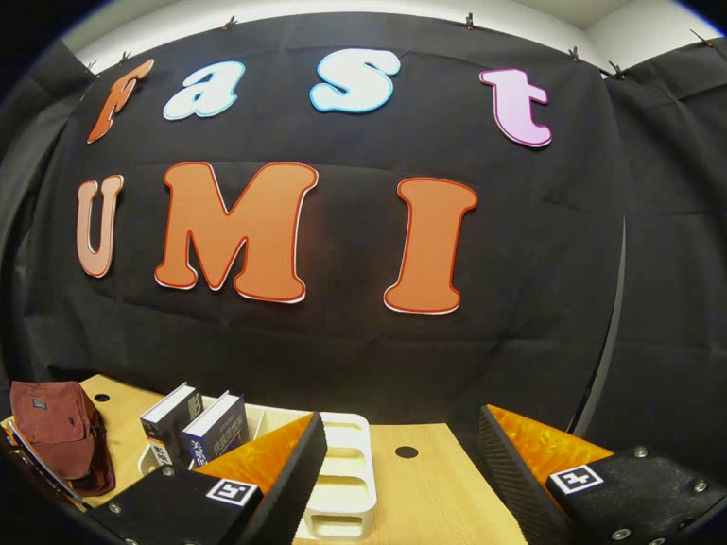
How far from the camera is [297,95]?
0.551 metres

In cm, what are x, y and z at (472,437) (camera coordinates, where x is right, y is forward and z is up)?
(29.7, 70.2, -53.1)

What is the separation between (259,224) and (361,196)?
0.209 m

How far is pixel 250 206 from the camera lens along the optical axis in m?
0.564

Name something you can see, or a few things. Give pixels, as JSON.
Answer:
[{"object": "tabletop", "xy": [434, 518]}]

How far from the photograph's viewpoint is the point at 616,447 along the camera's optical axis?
48.5 cm

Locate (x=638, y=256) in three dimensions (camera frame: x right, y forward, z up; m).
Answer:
(0.682, 0.528, 0.054)

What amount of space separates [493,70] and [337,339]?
834mm

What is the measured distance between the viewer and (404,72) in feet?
1.806

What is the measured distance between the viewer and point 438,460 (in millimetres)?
565

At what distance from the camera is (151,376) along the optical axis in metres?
0.654

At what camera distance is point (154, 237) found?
568 millimetres

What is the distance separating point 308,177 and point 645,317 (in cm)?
86.2

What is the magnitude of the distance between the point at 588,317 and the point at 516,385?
27.3 cm

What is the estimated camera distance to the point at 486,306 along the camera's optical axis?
0.619 m
